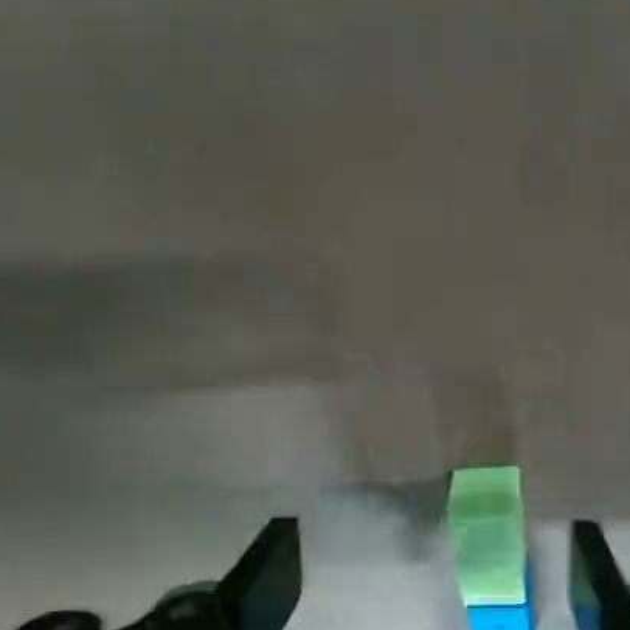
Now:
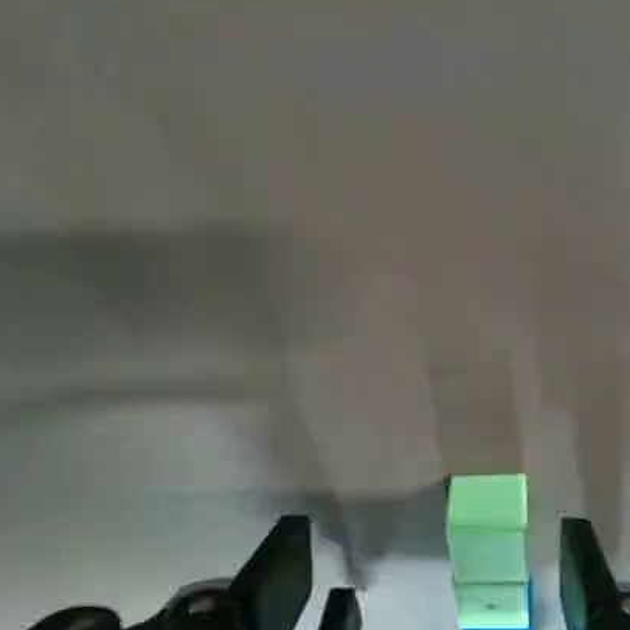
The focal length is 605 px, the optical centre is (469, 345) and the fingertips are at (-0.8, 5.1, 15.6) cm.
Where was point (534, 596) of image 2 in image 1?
[533, 574]
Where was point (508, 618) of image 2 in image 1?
[506, 595]
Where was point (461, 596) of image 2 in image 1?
[464, 571]
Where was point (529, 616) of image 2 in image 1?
[527, 593]
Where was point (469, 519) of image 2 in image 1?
[468, 507]
